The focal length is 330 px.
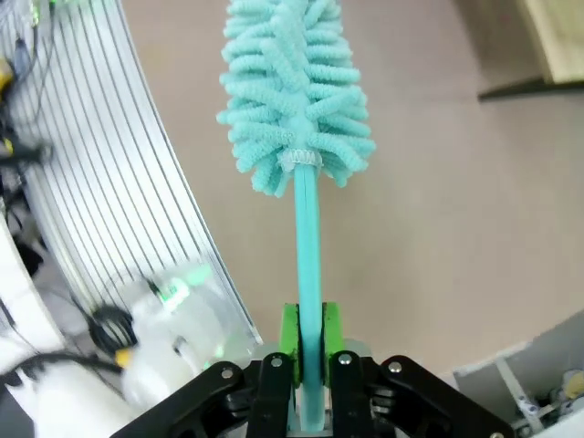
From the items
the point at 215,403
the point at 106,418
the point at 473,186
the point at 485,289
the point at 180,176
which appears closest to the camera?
the point at 215,403

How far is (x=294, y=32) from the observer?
12.4 cm

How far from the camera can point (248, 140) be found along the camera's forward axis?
0.425 ft

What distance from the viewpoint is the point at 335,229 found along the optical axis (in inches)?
16.42

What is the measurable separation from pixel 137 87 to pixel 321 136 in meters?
0.537

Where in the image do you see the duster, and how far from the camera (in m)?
[297,91], 0.125 m

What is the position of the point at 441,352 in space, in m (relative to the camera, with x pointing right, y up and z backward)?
(0.239, -0.200, -0.457)

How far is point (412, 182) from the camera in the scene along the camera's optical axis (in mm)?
388

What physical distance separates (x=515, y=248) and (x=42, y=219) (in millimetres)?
942

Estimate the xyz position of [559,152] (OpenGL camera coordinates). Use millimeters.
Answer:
(381, 105, -345)

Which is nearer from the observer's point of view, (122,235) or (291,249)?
(291,249)

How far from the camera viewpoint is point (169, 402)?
0.086 metres

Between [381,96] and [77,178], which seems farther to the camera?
[77,178]

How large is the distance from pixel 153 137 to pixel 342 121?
509 mm

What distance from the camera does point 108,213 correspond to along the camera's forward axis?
0.598m

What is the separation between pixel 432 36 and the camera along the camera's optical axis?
328 mm

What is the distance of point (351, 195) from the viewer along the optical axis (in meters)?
0.401

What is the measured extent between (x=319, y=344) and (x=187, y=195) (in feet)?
1.624
